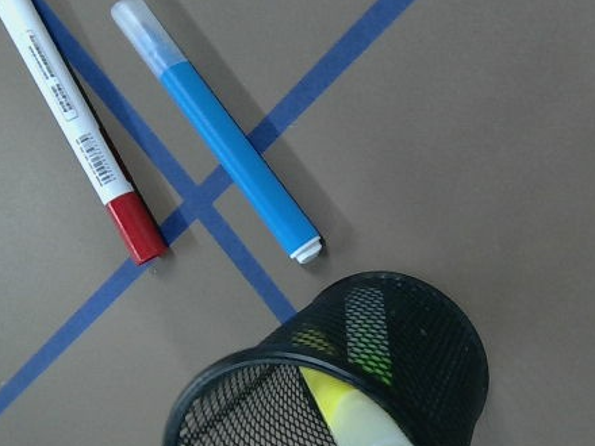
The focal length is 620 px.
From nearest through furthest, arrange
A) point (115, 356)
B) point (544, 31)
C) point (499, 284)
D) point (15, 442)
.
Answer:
point (544, 31) → point (499, 284) → point (115, 356) → point (15, 442)

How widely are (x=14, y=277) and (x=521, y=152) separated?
0.857 ft

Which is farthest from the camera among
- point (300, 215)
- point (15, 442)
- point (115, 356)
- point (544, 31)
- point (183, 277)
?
point (15, 442)

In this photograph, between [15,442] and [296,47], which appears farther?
[15,442]

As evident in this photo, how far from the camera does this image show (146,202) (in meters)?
0.292

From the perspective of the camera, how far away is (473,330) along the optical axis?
24.1 centimetres

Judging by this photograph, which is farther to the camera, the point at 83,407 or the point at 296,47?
the point at 83,407

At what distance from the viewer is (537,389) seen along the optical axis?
23.6cm

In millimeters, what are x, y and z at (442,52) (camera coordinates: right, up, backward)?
(53, 62, -226)

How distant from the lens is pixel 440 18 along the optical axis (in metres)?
0.225

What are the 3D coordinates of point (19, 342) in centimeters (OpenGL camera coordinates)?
(-15.0, -6.5, -34.1)

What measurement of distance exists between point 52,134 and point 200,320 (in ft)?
0.379

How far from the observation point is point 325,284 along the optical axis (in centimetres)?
26.3

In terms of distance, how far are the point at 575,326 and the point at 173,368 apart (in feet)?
0.600

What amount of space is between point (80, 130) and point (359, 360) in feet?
0.569

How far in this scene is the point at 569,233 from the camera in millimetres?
220

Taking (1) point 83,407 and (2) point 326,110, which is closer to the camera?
(2) point 326,110

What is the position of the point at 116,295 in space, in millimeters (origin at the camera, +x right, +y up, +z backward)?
(-88, -36, -309)

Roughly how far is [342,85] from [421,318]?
3.72 inches

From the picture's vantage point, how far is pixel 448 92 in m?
0.228

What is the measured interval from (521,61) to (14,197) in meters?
0.250

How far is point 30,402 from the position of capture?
347 mm

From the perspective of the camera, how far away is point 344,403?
0.170 m
